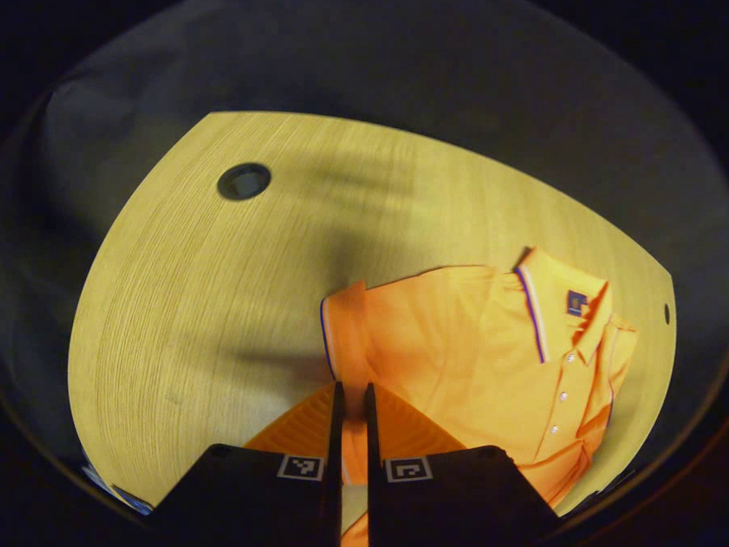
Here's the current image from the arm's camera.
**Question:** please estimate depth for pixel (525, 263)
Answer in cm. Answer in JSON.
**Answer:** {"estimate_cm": 22.9}

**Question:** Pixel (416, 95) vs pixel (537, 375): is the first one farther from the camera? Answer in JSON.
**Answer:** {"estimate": true}

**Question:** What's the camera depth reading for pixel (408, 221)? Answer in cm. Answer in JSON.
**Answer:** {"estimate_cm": 23.3}

